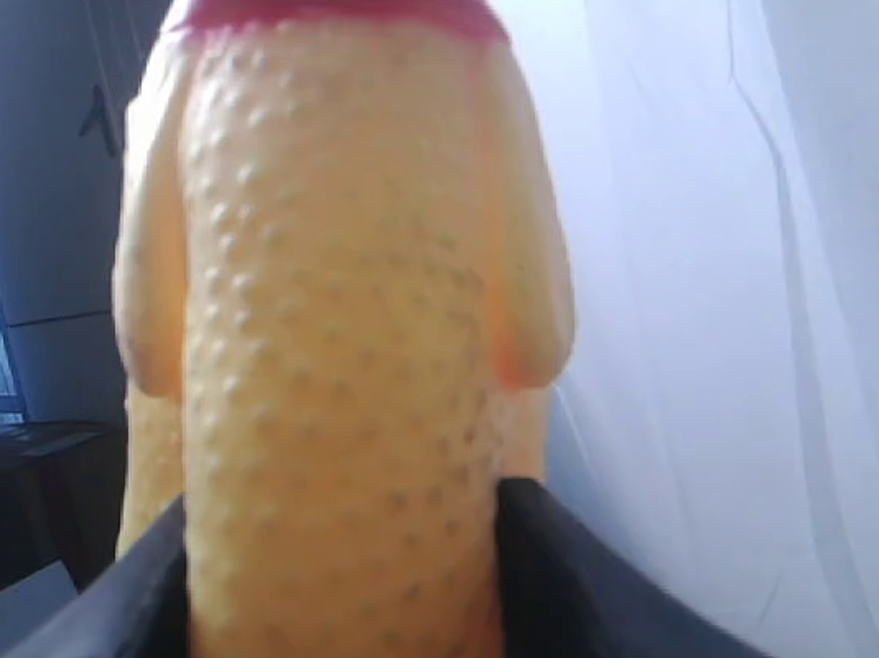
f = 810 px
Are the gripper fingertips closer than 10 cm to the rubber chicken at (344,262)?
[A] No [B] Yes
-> B
